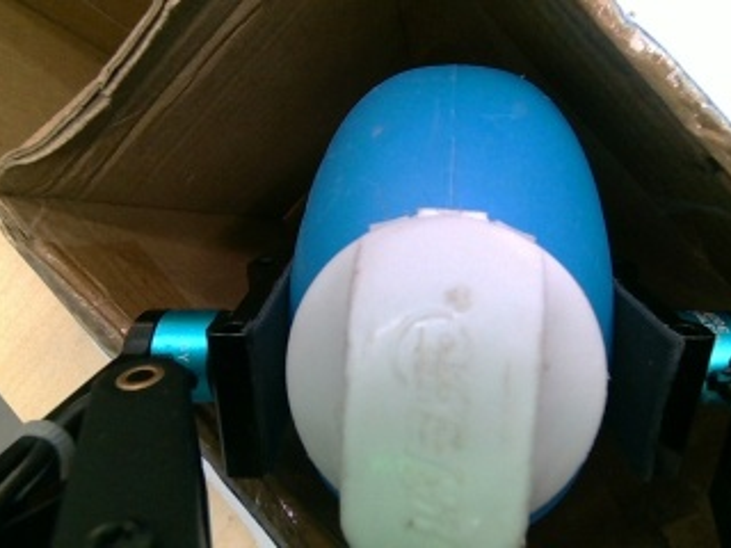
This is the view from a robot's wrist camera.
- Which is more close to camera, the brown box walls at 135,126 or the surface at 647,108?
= surface at 647,108
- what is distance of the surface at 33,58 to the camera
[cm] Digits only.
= 14.2
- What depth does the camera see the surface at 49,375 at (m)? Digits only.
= 0.290
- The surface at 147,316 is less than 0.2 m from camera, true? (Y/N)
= Y
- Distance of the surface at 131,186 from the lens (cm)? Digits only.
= 11.6
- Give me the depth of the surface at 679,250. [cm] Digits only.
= 10.0
